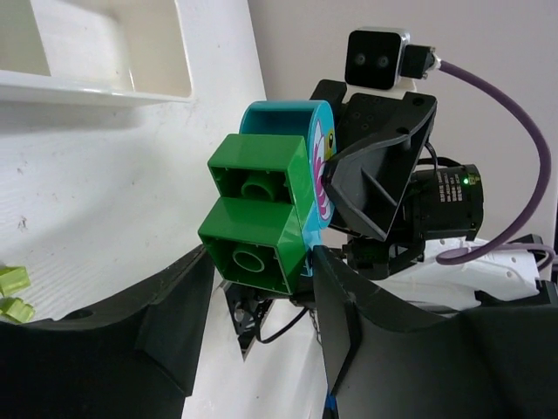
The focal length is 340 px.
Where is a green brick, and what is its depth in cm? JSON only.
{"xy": [253, 240], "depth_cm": 11.2}
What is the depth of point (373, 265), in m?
0.34
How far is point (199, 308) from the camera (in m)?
0.12
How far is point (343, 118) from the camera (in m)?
0.25
